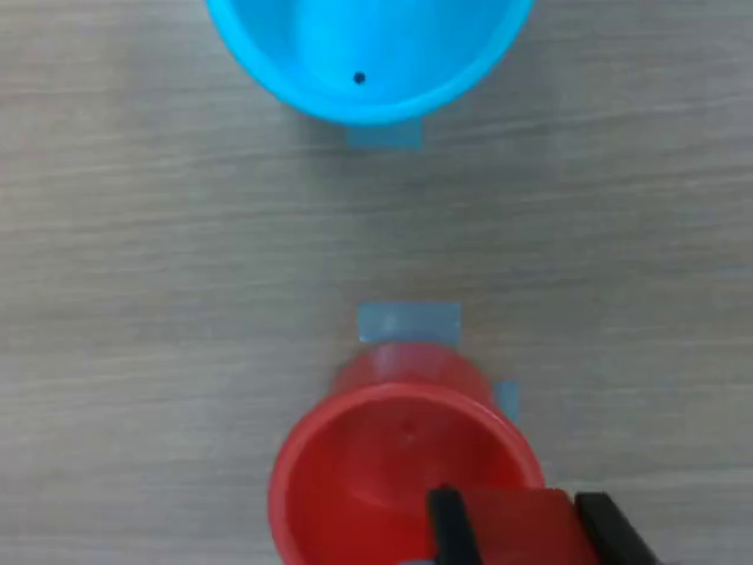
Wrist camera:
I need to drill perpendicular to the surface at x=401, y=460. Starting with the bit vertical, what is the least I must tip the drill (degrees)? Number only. 8
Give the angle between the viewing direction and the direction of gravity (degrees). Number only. 13
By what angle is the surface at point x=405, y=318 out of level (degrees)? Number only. 0
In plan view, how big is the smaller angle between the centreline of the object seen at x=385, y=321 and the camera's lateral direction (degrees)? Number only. 0
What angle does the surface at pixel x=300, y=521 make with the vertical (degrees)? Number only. 2
